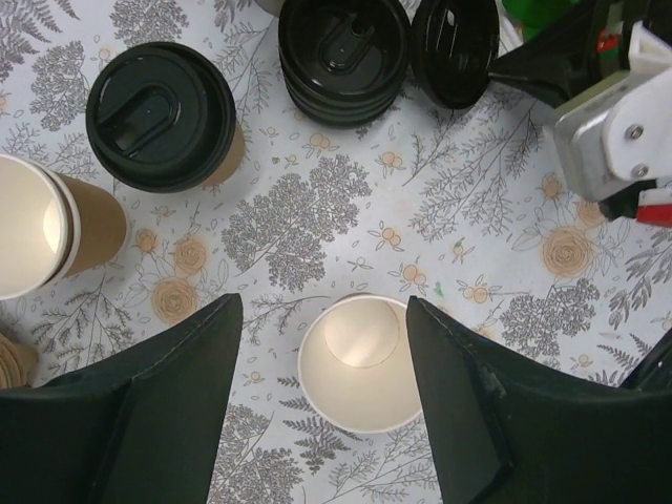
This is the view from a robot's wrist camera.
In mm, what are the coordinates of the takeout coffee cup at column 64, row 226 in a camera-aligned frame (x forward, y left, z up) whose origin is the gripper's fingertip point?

89, 152, 35

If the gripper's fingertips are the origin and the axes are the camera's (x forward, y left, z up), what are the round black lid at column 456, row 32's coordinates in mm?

157, -98, 186

